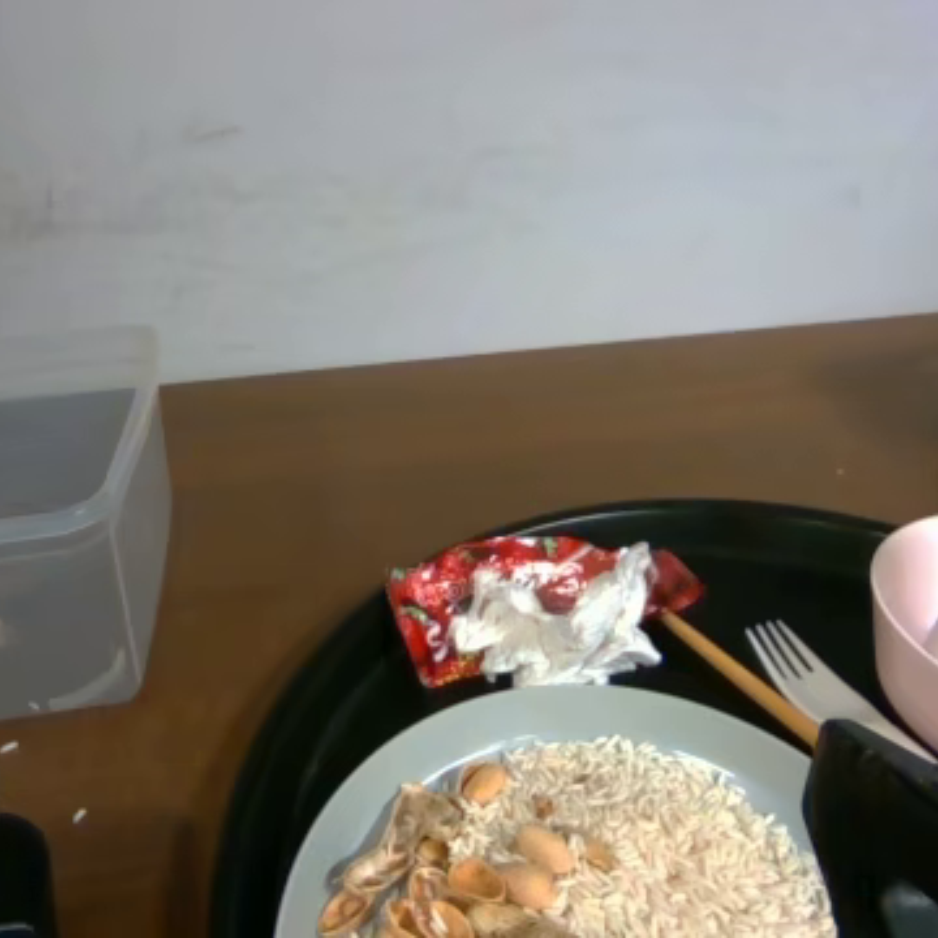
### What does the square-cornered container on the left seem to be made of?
Translucent plastic

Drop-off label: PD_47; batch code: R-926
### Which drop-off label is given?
The drop-off label is PD_47.

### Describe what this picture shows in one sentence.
A round black tray on a brown wooden surface holds a grey plate of rice grains and nut shells, a red wrapper, a crumpled white tissue, a fork and part of a pink container, with a clear bin off to the left.

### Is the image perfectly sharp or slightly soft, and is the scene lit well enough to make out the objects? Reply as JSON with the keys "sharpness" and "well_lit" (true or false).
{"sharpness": "slightly soft", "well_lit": true}

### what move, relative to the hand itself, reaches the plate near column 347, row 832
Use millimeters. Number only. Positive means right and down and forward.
(-18, 157, 126)

